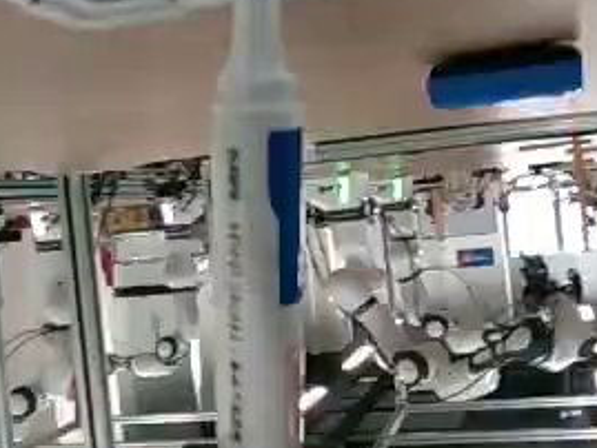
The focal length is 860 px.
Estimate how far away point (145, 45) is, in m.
0.420
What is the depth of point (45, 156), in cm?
100.8
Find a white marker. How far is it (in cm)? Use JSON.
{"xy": [254, 114], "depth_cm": 13.6}
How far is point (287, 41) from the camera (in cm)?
45.0
